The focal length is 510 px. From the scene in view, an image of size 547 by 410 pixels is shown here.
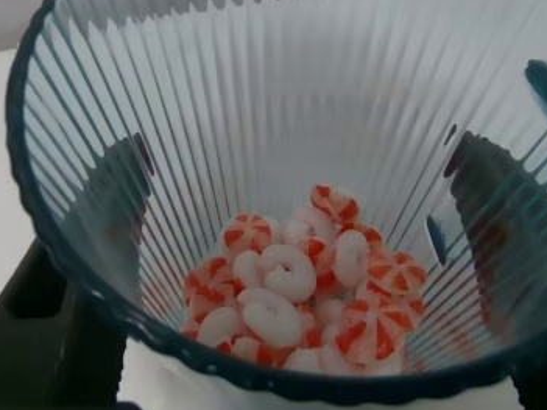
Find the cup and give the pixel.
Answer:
(352, 144)

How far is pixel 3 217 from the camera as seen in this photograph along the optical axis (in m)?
0.189

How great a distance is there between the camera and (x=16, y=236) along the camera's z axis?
0.608ft

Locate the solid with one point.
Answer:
[304, 296]

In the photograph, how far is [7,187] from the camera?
19.5 cm

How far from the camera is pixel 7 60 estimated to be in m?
0.224

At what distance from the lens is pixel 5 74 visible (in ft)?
0.726
